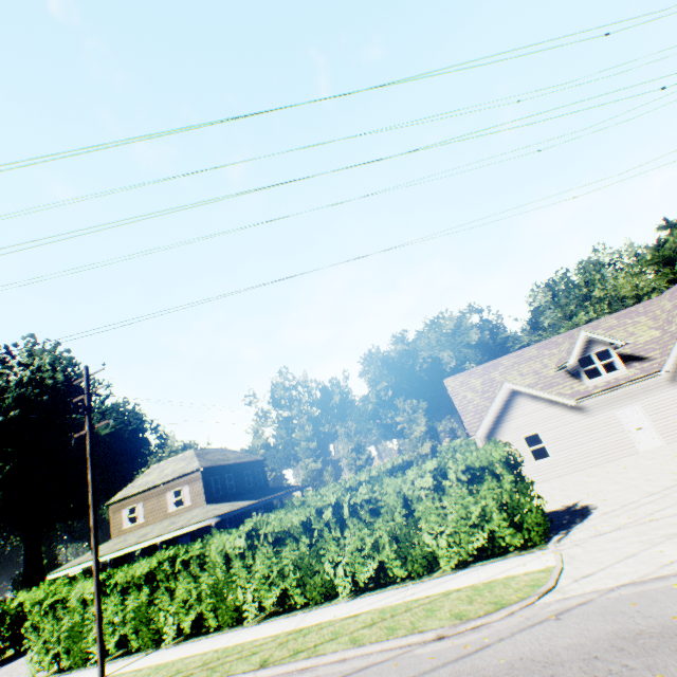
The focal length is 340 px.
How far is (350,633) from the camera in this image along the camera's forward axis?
882 centimetres

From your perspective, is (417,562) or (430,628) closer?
(430,628)

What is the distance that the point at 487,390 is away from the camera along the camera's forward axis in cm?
2303

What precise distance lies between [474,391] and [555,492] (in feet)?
28.2

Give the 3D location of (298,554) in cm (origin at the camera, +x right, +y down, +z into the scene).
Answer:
(-145, 792, 1239)

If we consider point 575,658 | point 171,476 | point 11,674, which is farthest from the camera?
point 171,476

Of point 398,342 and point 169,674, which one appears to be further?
point 398,342

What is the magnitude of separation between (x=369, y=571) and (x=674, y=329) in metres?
20.7

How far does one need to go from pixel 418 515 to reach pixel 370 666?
4549 mm

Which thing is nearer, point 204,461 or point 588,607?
point 588,607

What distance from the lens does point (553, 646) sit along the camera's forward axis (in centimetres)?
592

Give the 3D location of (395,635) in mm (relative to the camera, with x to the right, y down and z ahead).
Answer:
(1330, 6975, 7957)

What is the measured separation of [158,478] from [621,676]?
110 feet

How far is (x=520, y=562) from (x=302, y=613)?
729cm

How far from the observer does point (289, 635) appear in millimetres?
10008

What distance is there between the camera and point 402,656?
7254 millimetres

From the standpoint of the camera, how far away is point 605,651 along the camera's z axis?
214 inches

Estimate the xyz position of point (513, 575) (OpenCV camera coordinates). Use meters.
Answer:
(4.56, 6.19, 8.82)

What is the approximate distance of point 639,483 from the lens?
12.8 m

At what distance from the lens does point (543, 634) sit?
20.8 feet

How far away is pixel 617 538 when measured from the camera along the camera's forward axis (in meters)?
9.02

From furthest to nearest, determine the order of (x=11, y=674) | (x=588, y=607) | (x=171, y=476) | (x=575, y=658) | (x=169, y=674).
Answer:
(x=171, y=476)
(x=11, y=674)
(x=169, y=674)
(x=588, y=607)
(x=575, y=658)

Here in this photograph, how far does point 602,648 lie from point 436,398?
2430 inches
